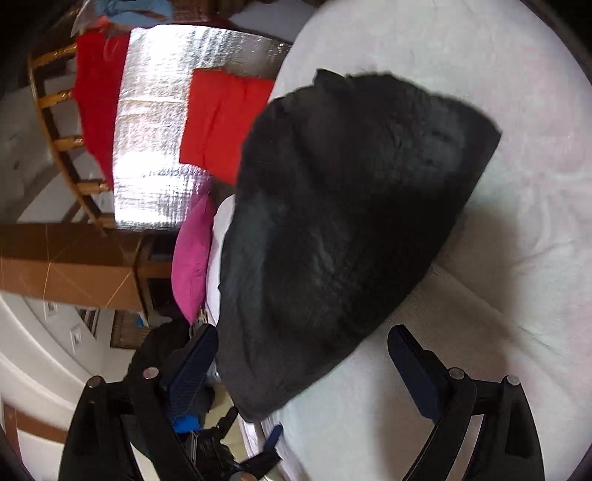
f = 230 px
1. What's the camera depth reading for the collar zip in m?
Not in this picture.
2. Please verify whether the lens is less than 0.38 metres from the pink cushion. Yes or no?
No.
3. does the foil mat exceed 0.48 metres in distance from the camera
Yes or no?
Yes.
